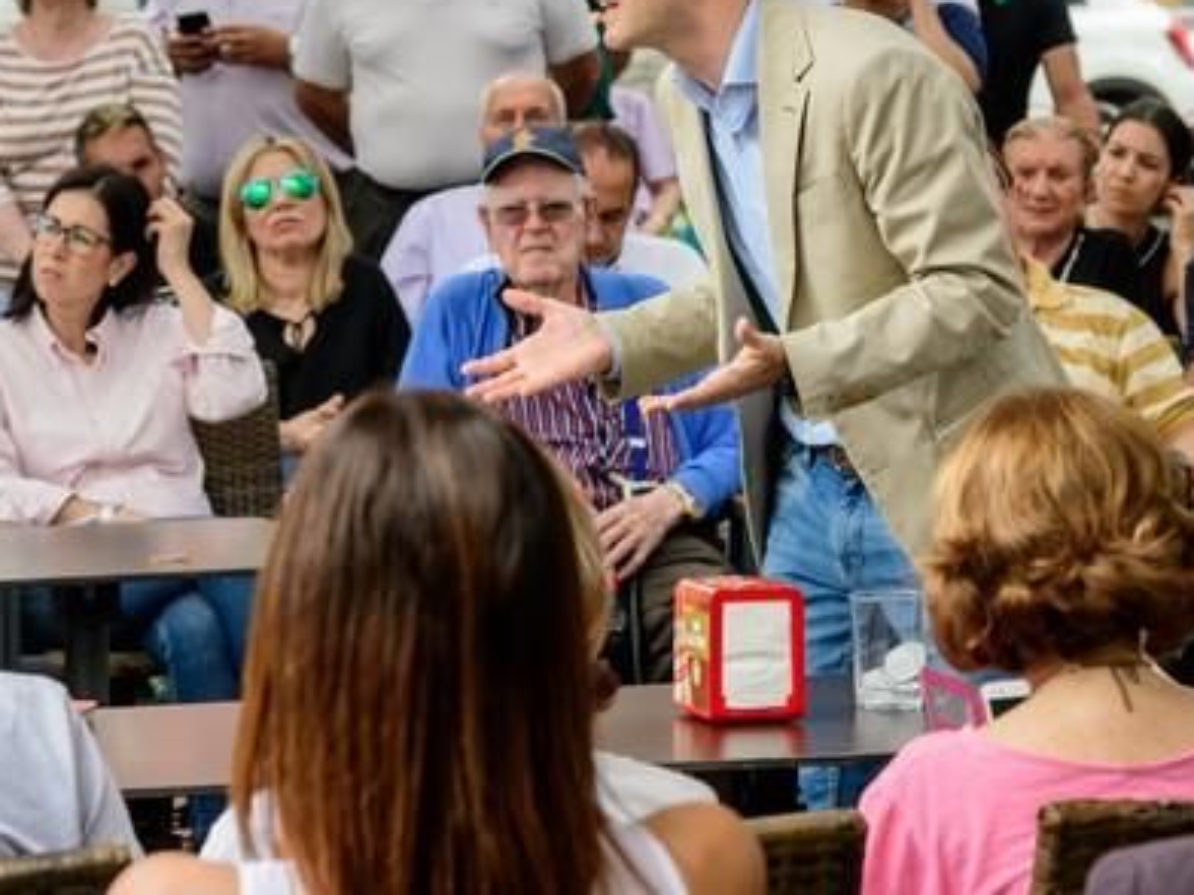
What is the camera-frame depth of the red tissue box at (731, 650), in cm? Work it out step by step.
Edge pixels: (739, 576), (739, 724)
True size across the line of sight ≈ 22.0 cm
Apparent size = 724 − 576 = 148 px
Focal length ≈ 6070 px
Distance from the camera = focal length × true size / apparent size = 6070 × 22.0 / 148 = 902.3 cm
